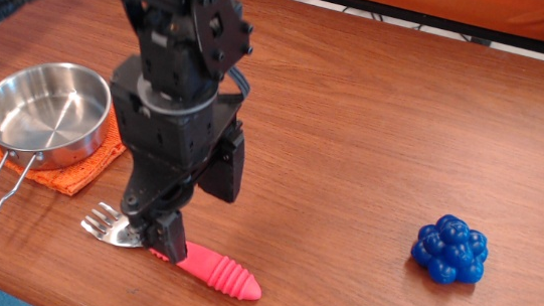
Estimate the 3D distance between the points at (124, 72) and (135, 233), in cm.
8.1
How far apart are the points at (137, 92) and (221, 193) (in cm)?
11.3
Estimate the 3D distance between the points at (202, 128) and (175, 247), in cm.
7.0
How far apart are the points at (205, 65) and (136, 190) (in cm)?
7.4
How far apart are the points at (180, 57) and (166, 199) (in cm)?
9.0
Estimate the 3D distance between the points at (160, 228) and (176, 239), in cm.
2.0
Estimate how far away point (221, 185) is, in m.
0.383
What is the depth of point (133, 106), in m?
0.307
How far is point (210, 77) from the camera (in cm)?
29.3
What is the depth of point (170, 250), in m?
0.333
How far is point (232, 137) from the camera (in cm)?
35.7
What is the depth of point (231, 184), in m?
0.377
